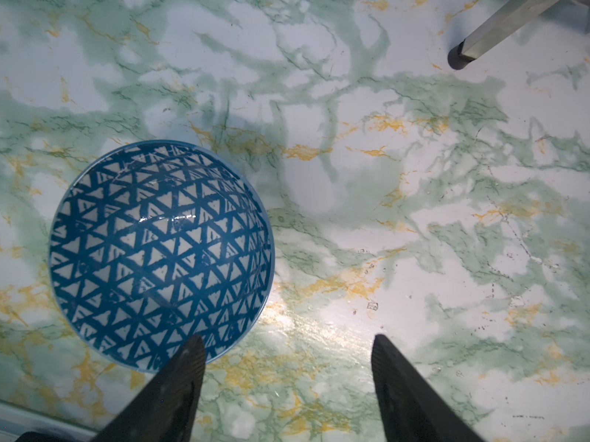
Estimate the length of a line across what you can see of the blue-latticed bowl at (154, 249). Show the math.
Actual span: about 11.9 cm
Opposite edges: (50, 275), (272, 233)
Apparent span = sqrt((272 - 50)^2 + (275 - 233)^2) = 226 px
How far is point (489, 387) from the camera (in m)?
0.21
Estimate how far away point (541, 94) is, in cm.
19.8
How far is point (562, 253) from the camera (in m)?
0.21
